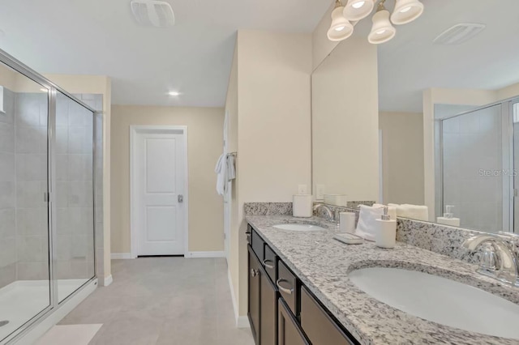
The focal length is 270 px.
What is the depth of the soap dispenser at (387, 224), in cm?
113.1
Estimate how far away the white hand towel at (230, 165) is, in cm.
236.9
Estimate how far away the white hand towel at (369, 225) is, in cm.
132.4
